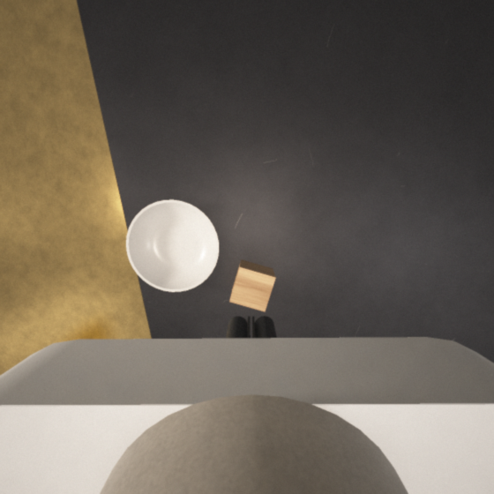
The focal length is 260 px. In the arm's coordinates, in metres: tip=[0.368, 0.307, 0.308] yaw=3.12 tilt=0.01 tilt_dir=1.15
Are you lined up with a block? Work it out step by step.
Block: at (252, 285)
Spot straight below the gripper: (251, 255)
Error right in the picture ≈ 0.002 m
Error up in the picture ≈ -0.027 m
Picture right, in the arm's axes = (cos(yaw), sin(yaw)) = (cos(3.12), sin(3.12)) = (-1.000, 0.022)
Picture up, in the arm's axes = (-sin(yaw), cos(yaw)) = (-0.022, -1.000)
Move = error right × picture right + error up × picture up = 0.002 × (-1.000, 0.022) + (-0.027) × (-0.022, -1.000) = (-0.001, 0.027) m
New position = tip + move = (0.368, 0.307) + (-0.001, 0.027) = (0.367, 0.334) m
Distance to move = √((-0.001)² + 0.027²) = 0.027 m
Lined up (within 0.02 m)? 0.027 ≥ 0.02, so no
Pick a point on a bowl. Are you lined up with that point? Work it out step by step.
Bowl: at (172, 245)
Spot straight below the gripper: (251, 255)
Error right in the picture ≈ -0.105 m
Error up in the picture ≈ 0.016 m
Picture right, in the arm's axes = (cos(yaw), sin(yaw)) = (cos(3.12), sin(3.12)) = (-1.000, 0.022)
Picture up, in the arm's axes = (-sin(yaw), cos(yaw)) = (-0.022, -1.000)
Move = error right × picture right + error up × picture up = -0.105 × (-1.000, 0.022) + 0.016 × (-0.022, -1.000) = (0.105, -0.018) m
New position = tip + move = (0.368, 0.307) + (0.105, -0.018) = (0.473, 0.289) m
Distance to move = √(0.105² + (-0.018)²) = 0.107 m
Lined up (within 0.02 m)? 0.107 ≥ 0.02, so no
